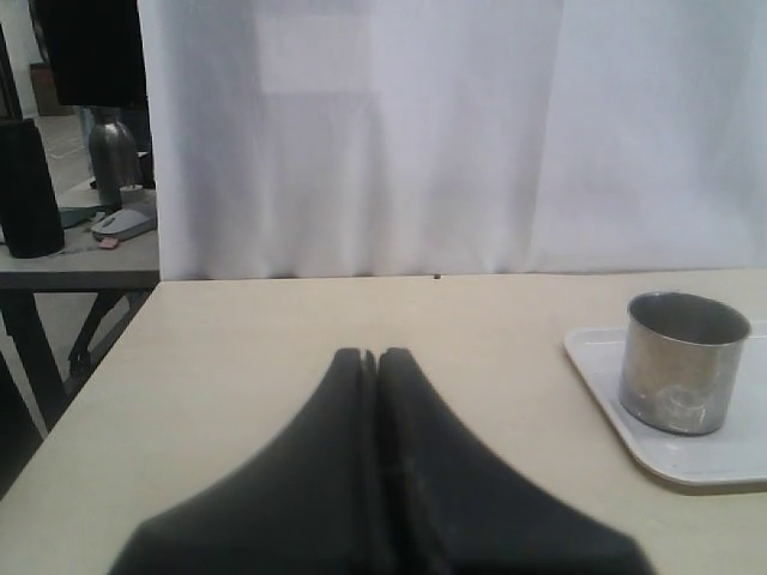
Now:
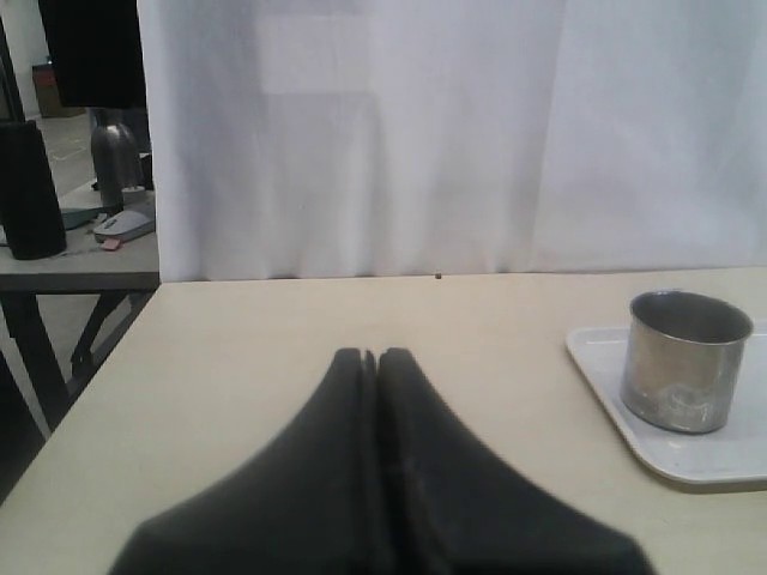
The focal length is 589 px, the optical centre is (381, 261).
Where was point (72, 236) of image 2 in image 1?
[70, 235]
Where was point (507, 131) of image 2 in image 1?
[506, 132]
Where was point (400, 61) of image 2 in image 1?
[400, 62]
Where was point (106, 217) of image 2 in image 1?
[104, 215]
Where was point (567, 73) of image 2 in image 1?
[566, 75]
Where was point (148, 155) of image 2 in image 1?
[146, 153]
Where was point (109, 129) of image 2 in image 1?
[107, 128]
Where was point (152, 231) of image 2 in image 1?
[151, 230]
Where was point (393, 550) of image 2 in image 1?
on the gripper
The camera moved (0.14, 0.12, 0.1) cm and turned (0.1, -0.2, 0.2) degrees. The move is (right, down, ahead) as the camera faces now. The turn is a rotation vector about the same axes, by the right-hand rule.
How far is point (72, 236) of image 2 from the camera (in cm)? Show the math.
Match in image 1: (70, 235)
Lens distortion: small
With the camera's turn undone = (70, 235) rotated by (-0.1, 0.2, -0.2) degrees = (73, 237)
Disparity in x = 73 − 72 = 1 px, too small to triangulate
Estimated depth ≈ 94.1 cm
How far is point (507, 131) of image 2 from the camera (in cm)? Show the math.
Match in image 1: (506, 132)
Lens distortion: small
With the camera's turn undone = (506, 132) rotated by (-0.1, 0.2, -0.2) degrees = (508, 133)
Disparity in y = 133 − 131 = 2 px, too small to triangulate
Estimated depth ≈ 63.2 cm
